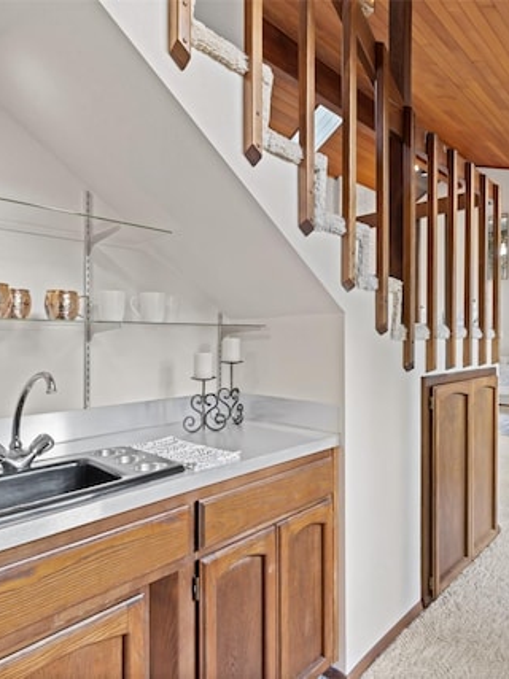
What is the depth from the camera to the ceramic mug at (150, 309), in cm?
189.3
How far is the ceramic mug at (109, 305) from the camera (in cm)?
177.8
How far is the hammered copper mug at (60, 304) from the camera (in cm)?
163.2
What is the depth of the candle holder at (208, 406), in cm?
213.1
